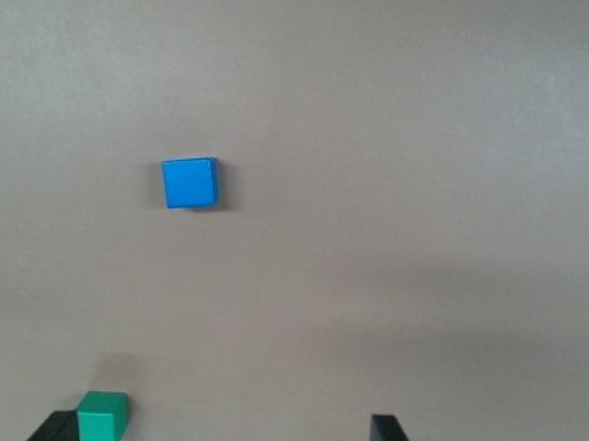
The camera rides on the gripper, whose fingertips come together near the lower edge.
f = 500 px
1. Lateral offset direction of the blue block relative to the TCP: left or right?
For the blue block, it's left.
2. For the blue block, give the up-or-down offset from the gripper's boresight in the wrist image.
Nudge it 3.2 in up.
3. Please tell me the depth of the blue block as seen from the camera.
The blue block sits about 20.0 in away.
